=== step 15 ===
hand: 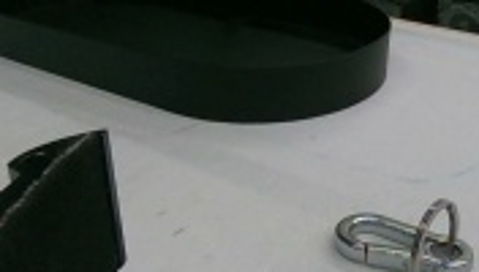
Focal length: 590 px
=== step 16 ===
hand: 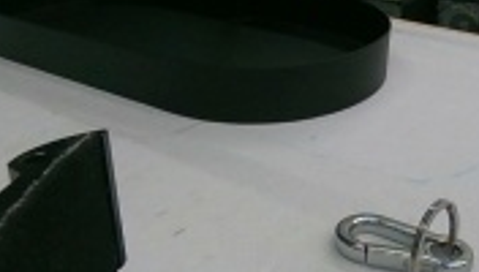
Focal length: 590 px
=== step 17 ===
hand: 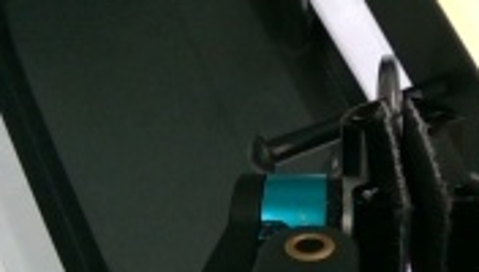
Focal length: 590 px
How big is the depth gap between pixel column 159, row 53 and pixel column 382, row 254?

Behind pixel column 382, row 254, at a greater camera distance, sits pixel column 159, row 53, by 9.7 inches.

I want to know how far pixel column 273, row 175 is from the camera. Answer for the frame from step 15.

Measured from the camera, pixel column 273, row 175 is 9.8 inches away.

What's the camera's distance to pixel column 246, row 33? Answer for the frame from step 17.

The range from the camera to pixel column 246, row 33 is 12.7 inches.

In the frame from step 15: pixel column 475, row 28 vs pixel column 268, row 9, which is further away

Out of pixel column 475, row 28 and pixel column 268, row 9, the one further from the camera is pixel column 475, row 28.

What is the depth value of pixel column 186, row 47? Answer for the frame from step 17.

Along the camera's viewing axis, pixel column 186, row 47 is 12.7 inches out.

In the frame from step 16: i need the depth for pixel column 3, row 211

In camera coordinates, pixel column 3, row 211 has a depth of 2.8 inches.

